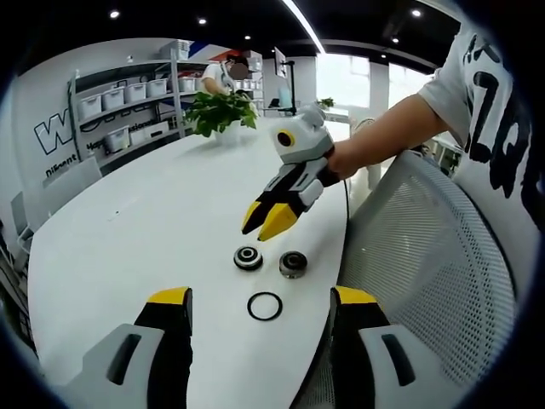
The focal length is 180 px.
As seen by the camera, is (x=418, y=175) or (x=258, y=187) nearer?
(x=418, y=175)

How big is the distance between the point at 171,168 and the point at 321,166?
66.4 cm

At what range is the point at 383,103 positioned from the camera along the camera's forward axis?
149.62 inches

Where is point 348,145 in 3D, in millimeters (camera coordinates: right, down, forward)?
(128, -97, 255)

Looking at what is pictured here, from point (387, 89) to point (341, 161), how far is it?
18.756 feet

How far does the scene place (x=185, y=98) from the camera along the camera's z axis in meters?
2.53

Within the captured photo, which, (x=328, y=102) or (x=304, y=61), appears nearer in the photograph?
(x=328, y=102)

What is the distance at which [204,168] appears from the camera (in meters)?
0.63

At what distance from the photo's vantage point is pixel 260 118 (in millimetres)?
1834

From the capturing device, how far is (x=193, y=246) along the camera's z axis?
0.31m

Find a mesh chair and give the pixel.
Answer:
(427,256)

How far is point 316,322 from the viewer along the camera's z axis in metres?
0.19

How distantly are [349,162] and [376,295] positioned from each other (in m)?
0.20

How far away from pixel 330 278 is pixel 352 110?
5.57 m

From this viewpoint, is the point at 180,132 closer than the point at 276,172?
No

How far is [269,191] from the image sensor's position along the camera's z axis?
0.842 ft

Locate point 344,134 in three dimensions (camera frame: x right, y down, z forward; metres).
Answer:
(0.522, -0.495, 1.086)

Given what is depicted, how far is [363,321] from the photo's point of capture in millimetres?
64

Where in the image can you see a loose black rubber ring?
[265, 305]
